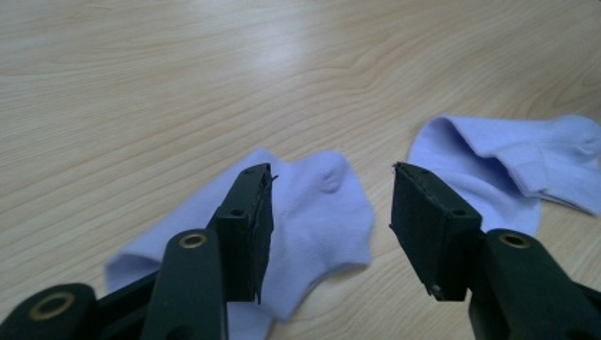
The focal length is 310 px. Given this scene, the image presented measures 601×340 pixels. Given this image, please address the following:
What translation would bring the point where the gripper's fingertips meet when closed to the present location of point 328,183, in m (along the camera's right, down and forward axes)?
(0.006, 0.000, 0.058)

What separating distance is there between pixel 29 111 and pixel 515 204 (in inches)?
12.01

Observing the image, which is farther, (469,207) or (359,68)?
(359,68)

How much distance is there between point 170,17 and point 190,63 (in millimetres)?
65

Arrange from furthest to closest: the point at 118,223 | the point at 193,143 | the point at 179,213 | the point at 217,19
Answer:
the point at 217,19
the point at 193,143
the point at 118,223
the point at 179,213

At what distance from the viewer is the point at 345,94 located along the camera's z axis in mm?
228

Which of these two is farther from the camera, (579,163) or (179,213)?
(579,163)

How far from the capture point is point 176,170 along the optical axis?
7.06 inches

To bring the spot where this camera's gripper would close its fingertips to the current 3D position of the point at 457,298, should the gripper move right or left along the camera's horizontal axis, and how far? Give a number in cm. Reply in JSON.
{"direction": "right", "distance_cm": 2.9}

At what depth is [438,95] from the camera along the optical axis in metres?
0.24

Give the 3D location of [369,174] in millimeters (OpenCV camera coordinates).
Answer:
(42, 3, 189)

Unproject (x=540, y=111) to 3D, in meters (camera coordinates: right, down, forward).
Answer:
(0.186, -0.046, 0.236)

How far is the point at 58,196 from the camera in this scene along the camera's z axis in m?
0.16

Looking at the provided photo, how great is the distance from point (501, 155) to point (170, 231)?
18.0 centimetres

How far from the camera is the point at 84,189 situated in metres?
0.17

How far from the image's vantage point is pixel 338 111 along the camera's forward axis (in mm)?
217

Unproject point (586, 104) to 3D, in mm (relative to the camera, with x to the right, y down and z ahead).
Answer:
(229, -53, 245)

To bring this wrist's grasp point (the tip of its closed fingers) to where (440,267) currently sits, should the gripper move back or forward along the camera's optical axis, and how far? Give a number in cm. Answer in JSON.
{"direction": "back", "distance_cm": 4.0}

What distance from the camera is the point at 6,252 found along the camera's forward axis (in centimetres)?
14.6

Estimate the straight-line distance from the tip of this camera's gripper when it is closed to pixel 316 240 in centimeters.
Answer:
4.4

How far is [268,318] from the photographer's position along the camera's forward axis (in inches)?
5.32

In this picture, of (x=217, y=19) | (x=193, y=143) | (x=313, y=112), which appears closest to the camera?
(x=193, y=143)

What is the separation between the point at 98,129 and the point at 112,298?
6.41 inches

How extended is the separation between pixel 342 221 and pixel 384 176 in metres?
0.05

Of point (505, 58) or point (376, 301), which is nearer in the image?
point (376, 301)

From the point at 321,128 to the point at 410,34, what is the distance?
0.15 metres

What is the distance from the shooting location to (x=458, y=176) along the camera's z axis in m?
0.19
